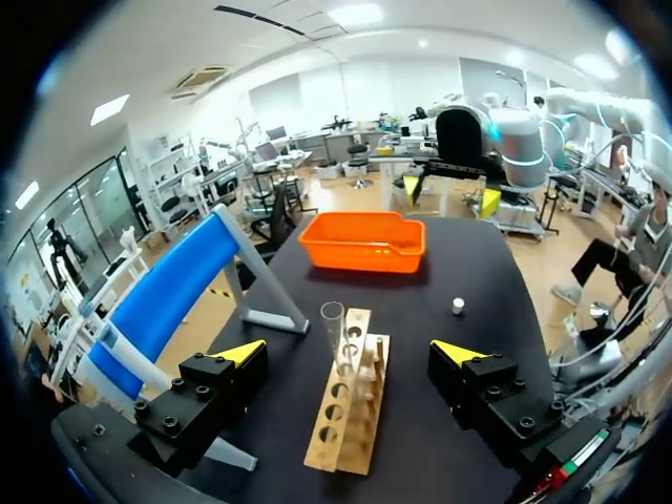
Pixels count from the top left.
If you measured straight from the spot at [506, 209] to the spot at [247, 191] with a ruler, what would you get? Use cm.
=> roughly 386.8 centimeters
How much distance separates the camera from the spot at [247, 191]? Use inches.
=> roughly 140.4 inches
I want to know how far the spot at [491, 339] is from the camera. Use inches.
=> roughly 13.2 inches
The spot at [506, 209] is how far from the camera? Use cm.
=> roughly 164.9 centimeters
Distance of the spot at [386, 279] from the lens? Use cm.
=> roughly 50.8 centimeters
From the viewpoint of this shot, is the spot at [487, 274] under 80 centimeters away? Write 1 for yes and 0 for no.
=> 1
